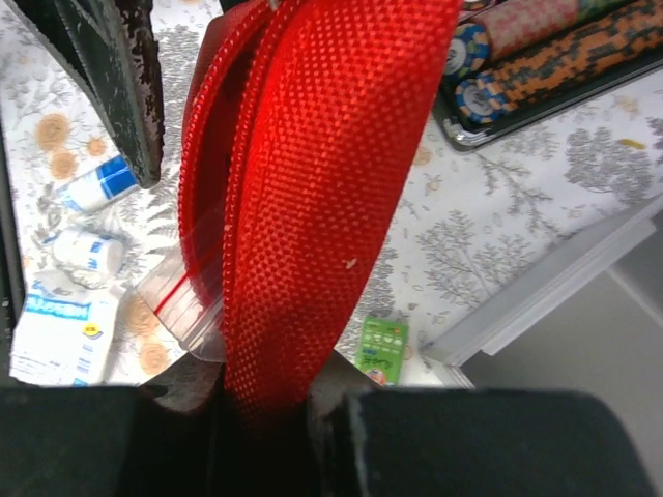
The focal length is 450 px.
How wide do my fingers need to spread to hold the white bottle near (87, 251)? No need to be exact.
Approximately 0.03 metres
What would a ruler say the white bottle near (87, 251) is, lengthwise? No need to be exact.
Approximately 0.06 metres
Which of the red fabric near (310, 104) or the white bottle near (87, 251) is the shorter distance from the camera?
The red fabric
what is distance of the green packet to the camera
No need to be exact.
Approximately 0.34 metres
